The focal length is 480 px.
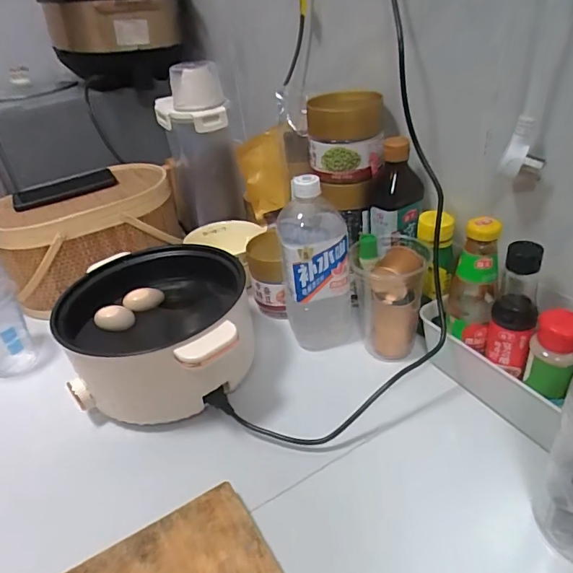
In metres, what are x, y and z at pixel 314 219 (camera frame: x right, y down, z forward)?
(0.036, -0.087, 0.611)

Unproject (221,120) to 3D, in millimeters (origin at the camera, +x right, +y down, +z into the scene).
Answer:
(-99, -251, 720)

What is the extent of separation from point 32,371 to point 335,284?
0.439m

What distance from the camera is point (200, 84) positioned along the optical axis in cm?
68.2

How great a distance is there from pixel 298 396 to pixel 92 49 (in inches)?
29.62

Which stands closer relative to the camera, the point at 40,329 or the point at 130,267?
the point at 130,267

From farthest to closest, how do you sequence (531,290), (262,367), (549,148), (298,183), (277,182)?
(277,182)
(262,367)
(298,183)
(531,290)
(549,148)

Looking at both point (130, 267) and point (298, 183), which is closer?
point (298, 183)

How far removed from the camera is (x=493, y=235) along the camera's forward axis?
46.9 cm

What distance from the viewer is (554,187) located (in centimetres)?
44.4

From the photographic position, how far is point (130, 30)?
0.856m

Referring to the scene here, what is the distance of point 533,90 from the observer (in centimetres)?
42.0

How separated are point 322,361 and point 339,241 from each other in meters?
0.162

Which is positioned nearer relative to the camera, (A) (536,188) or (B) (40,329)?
(A) (536,188)

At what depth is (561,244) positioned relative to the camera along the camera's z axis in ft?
1.464

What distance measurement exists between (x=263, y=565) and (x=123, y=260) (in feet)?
1.365

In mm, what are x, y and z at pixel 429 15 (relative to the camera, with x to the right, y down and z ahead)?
(152, -287, 503)

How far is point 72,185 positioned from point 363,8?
548 millimetres

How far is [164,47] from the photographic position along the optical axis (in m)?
0.906

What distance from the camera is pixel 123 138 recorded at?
1.046m

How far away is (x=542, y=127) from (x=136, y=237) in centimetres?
56.9

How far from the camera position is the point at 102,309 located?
591 millimetres

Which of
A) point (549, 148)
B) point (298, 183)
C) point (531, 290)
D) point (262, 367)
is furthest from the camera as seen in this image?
point (262, 367)
